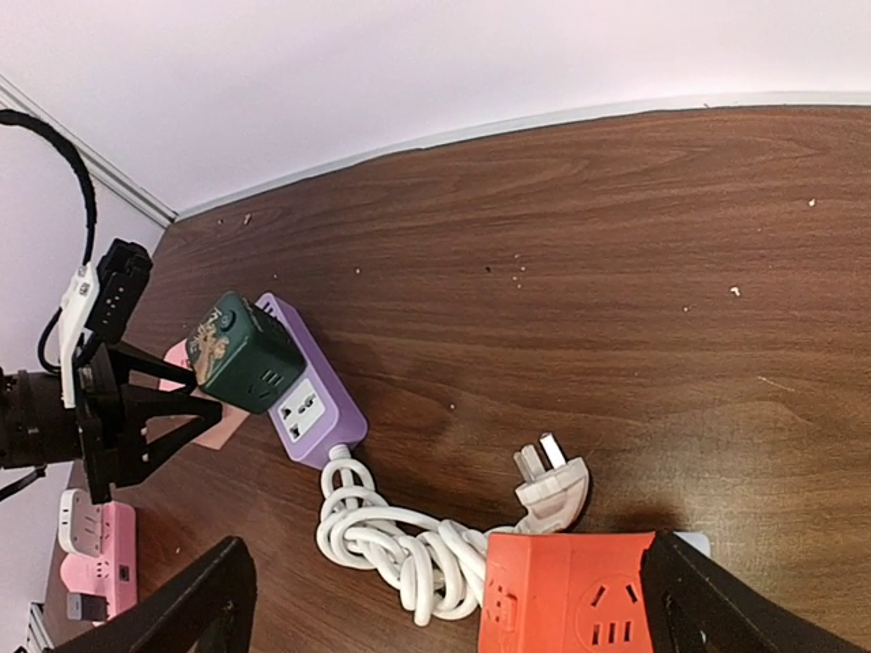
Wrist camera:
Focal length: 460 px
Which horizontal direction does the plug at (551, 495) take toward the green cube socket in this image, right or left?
left
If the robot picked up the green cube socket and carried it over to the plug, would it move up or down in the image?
down
